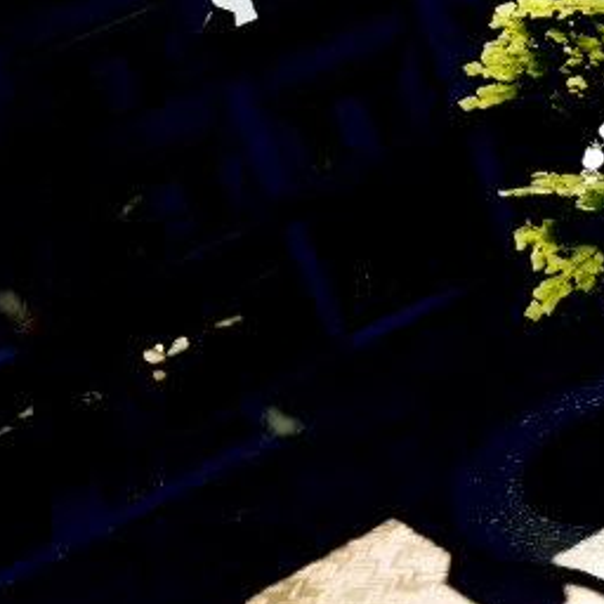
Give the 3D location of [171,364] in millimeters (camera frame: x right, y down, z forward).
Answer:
(-3217, 1532, 17805)

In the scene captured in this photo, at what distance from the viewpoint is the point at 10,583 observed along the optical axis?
43.5ft

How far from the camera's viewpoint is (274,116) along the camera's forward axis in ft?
60.8

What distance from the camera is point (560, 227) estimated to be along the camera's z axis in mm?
7097

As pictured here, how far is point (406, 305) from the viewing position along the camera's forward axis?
21.0m

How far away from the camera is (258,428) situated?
16.5m

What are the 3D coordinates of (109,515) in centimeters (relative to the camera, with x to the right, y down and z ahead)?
(-396, 438, 1468)

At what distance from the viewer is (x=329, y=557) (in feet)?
35.0

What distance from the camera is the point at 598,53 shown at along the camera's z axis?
21.4 ft

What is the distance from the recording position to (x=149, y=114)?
1739 centimetres

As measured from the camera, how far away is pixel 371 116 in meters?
19.6

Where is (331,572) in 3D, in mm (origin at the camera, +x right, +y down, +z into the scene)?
(353, 3729, 10294)
